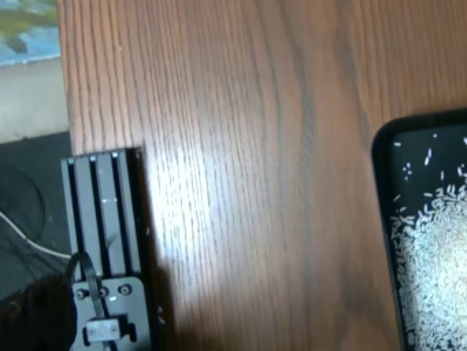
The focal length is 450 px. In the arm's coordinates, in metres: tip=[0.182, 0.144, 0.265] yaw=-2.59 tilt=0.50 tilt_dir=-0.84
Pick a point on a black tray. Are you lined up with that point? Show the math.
Black tray: at (425, 163)
Spot straight below the gripper: (305, 192)
Gap right in the image ~ 0.095 m
Gap up in the image ~ 0.025 m
Image right, in the arm's axes = (cos(yaw), sin(yaw)) = (cos(-2.59), sin(-2.59)) = (-0.852, -0.524)
Image up, in the arm's axes = (-sin(yaw), cos(yaw)) = (0.524, -0.852)
Move = gap right * image right + gap up * image up = 0.095 * (-0.852, -0.524) + 0.025 * (0.524, -0.852) = (-0.068, -0.071) m
Goal = tip + move = (0.182, 0.144) + (-0.068, -0.071) = (0.114, 0.073) m
Distance to move = sqrt((-0.068)**2 + (-0.071)**2) = 0.098 m
Lined up (within 0.02 m)? 0.098 >= 0.02, so no
